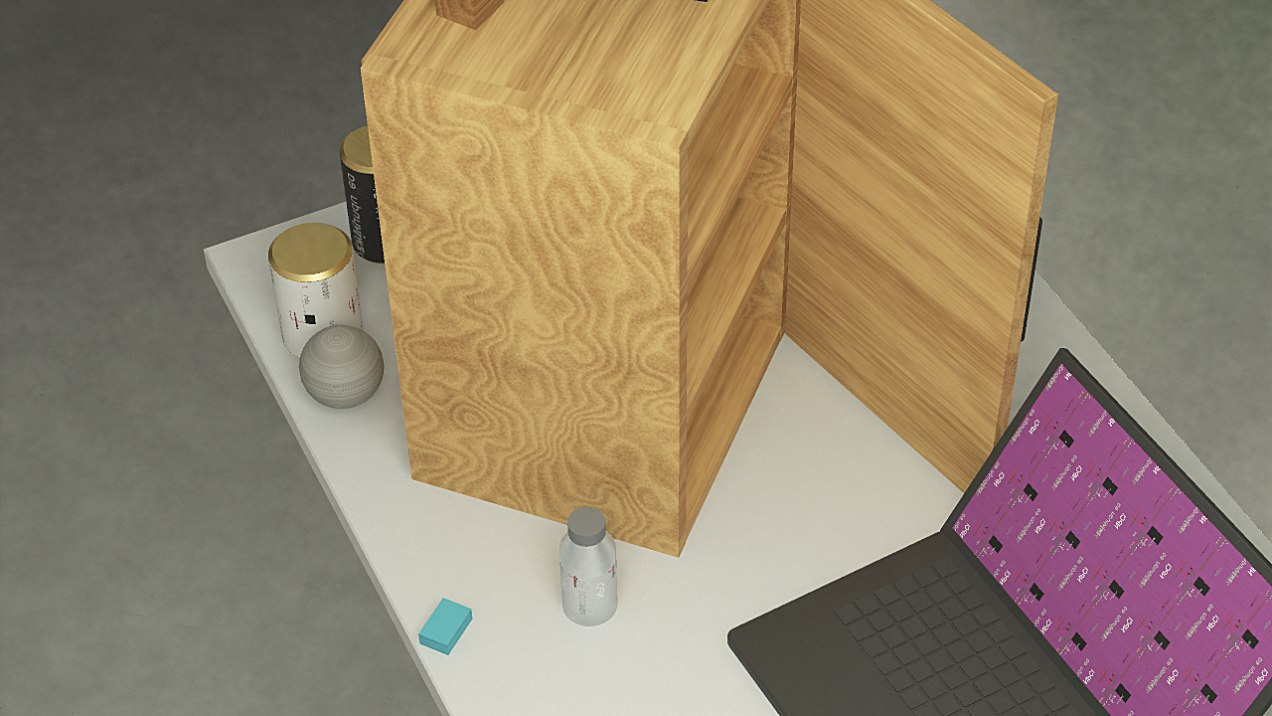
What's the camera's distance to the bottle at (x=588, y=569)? 1.89 m
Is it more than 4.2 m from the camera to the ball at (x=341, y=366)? no
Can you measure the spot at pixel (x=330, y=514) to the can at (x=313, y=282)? 0.83 m
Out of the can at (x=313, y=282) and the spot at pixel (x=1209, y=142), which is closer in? the can at (x=313, y=282)
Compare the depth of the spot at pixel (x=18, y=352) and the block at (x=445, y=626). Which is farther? the spot at pixel (x=18, y=352)
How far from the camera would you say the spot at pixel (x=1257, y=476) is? 2.88 m
